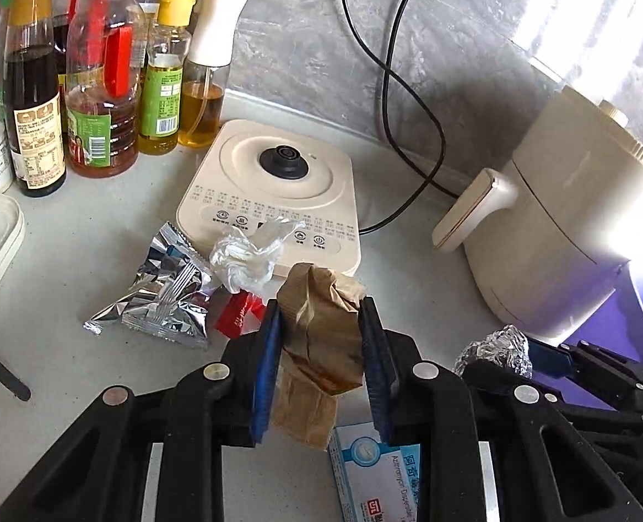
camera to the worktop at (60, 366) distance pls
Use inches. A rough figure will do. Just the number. 7
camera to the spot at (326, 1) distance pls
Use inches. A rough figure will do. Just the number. 12
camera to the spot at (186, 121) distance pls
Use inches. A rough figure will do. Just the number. 14
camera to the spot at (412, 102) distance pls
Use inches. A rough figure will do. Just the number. 15
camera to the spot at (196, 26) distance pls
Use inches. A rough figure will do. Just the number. 11
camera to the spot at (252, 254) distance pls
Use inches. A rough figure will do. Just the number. 9
